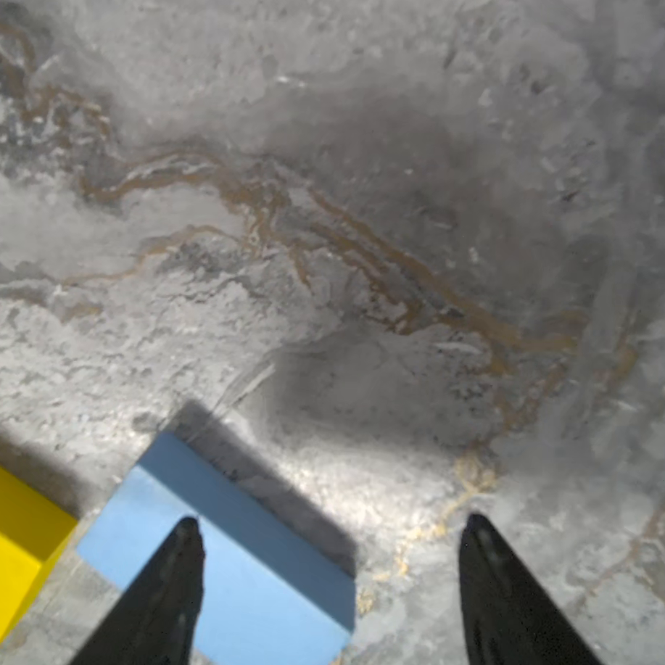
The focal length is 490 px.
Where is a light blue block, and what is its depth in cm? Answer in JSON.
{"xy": [256, 602], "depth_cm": 10.9}
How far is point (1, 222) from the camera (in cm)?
11.5
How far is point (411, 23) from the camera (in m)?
0.104
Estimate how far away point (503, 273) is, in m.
0.110
